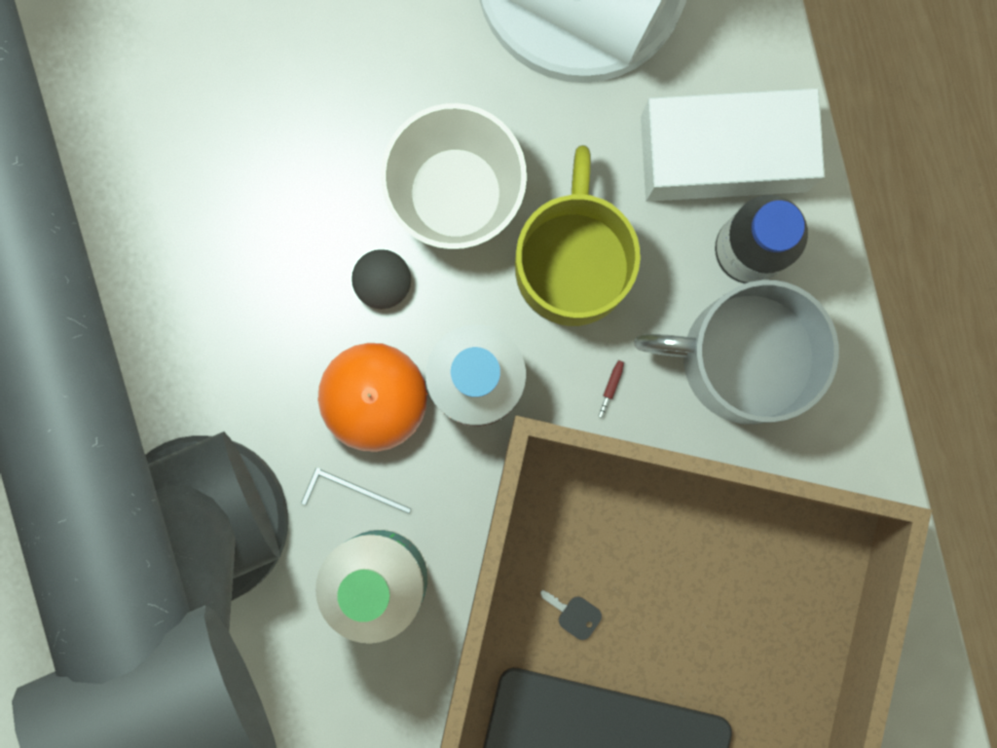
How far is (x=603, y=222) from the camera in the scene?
142.5cm

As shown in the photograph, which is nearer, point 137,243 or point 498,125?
point 498,125

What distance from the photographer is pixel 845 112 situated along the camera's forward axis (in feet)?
7.582

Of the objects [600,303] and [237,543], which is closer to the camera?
[237,543]

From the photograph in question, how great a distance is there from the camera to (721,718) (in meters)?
1.412

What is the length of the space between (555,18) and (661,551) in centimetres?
35.7

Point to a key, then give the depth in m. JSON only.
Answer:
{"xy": [575, 616], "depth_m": 1.418}

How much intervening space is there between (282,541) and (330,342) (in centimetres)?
13.7

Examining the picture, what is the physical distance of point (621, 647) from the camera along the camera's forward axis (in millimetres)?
1421

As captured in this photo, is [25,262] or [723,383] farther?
[723,383]

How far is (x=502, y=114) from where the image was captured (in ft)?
4.716

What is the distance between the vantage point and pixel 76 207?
1.434 m

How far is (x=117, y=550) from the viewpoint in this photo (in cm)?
94.5

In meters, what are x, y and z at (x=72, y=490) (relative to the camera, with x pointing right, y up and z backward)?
(-0.188, -0.051, -0.945)

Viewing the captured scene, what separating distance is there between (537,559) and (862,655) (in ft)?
0.722

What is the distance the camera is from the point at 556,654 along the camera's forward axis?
142.0cm

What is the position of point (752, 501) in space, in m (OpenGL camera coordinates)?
(0.168, -0.084, -1.425)

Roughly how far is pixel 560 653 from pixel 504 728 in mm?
61
